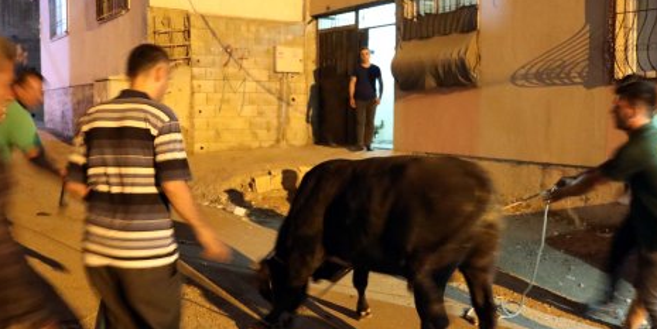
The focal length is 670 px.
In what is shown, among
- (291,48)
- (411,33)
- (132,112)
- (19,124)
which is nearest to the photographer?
(132,112)

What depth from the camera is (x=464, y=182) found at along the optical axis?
3.66 m

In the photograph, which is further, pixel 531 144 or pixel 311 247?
pixel 531 144

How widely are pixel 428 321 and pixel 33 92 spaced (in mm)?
3036

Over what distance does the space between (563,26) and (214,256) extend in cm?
620

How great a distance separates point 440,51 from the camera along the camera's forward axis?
30.6ft

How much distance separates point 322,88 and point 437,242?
30.7ft

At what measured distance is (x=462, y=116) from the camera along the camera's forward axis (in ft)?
30.3

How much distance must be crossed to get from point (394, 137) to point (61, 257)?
5767mm

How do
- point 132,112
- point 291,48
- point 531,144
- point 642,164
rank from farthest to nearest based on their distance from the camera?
point 291,48 → point 531,144 → point 642,164 → point 132,112

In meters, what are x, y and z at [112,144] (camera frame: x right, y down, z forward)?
(-0.85, -0.08, 2.71)

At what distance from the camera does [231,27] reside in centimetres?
1221

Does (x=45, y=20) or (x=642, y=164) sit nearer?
(x=642, y=164)

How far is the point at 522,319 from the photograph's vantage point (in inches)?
187

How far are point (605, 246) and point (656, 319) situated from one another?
3128 mm

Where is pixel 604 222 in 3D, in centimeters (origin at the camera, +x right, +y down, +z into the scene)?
(303, 64, 716)

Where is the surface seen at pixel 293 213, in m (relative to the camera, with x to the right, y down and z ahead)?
(-0.22, 0.31, 4.27)

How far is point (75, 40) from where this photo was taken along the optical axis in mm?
16530

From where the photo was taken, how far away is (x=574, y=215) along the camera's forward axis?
7481 mm

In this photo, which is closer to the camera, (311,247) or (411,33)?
(311,247)

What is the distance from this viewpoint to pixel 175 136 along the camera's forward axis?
274cm

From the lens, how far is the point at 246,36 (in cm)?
1233

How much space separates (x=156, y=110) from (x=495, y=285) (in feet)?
12.4
